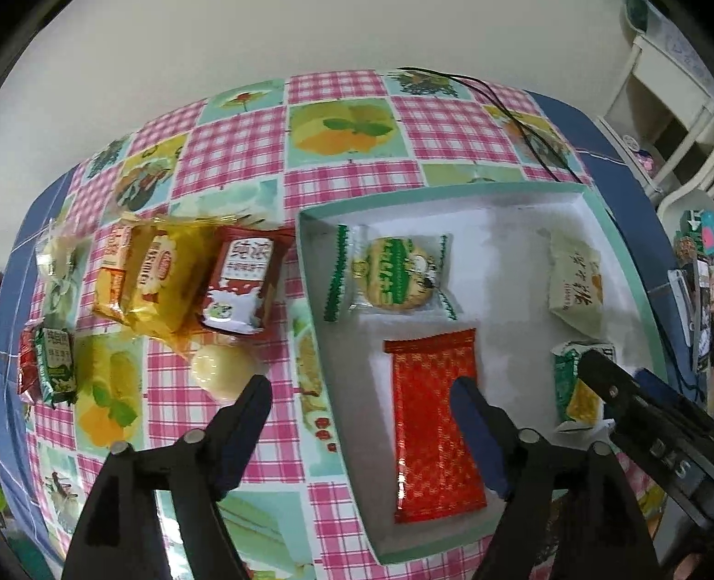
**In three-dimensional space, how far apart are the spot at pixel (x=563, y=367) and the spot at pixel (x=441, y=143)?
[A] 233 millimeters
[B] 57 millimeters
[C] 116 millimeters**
A

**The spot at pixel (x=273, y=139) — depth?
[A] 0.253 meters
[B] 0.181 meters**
A

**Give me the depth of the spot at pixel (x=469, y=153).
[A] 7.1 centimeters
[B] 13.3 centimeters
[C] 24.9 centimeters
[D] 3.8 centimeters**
C

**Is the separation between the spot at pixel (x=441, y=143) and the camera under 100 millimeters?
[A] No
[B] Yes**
A

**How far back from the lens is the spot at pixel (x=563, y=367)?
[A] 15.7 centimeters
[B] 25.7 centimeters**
A

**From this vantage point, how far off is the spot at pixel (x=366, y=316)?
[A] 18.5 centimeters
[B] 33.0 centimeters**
A

